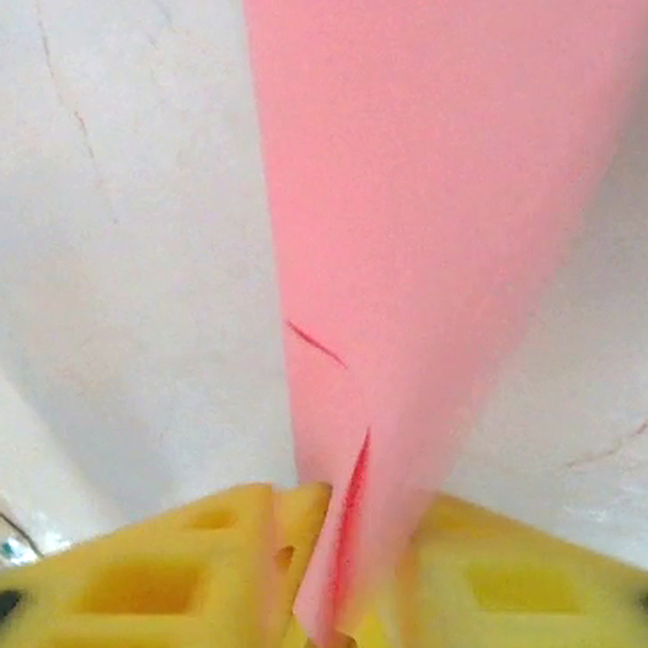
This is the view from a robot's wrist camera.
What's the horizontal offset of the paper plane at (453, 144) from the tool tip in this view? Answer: Measured left/right from the fingertips, the paper plane at (453, 144) sits 2.1cm right.
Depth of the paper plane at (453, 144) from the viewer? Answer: The distance between the lens and the paper plane at (453, 144) is 12.4cm.
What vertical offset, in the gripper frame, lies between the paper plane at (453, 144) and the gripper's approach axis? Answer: According to the wrist camera, the paper plane at (453, 144) sits relative to the claw's center line at 3.6cm up.
